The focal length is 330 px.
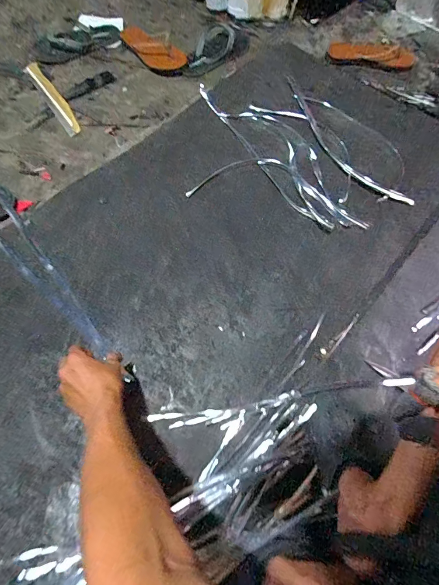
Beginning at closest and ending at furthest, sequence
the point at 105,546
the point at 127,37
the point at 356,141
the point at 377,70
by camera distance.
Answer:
the point at 105,546 < the point at 356,141 < the point at 377,70 < the point at 127,37

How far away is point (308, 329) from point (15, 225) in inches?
25.72

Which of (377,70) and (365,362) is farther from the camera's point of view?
(377,70)

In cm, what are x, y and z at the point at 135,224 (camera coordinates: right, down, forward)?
(-18.8, -15.2, 74.7)

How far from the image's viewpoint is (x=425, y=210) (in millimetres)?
742

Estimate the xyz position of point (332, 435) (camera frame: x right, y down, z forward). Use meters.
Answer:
(0.196, 0.247, 0.574)

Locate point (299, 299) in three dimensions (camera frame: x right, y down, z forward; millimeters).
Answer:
(167, 15, 696)

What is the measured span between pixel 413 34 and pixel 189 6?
2.430 feet

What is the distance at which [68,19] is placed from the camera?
1.033m

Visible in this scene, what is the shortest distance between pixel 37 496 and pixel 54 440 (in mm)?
80

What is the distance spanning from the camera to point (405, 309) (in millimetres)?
688

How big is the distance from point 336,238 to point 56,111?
2.644 feet

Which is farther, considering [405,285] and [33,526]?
[405,285]

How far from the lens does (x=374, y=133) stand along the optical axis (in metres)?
0.833

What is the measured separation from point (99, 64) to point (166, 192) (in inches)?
20.76

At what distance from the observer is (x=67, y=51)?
38.93 inches

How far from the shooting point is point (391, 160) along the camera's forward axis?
81.1 cm

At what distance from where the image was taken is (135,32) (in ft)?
3.348

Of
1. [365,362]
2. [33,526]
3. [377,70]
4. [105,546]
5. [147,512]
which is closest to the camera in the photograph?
[105,546]

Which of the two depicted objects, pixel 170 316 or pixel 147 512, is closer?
pixel 147 512

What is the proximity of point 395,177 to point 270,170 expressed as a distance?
0.958ft

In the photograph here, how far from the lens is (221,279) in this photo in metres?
0.702

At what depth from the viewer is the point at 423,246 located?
0.719 meters
